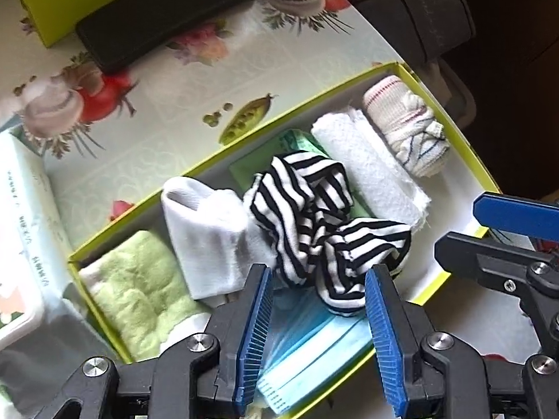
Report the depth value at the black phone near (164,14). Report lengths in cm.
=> roughly 26.1 cm
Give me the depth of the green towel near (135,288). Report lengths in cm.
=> roughly 16.9 cm
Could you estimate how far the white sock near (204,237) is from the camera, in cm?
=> roughly 16.8 cm
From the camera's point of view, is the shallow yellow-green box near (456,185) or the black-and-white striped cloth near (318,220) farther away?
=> the shallow yellow-green box
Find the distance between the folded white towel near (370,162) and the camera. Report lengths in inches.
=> roughly 9.4 in
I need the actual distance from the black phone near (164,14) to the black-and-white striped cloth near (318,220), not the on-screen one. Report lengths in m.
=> roughly 0.223 m
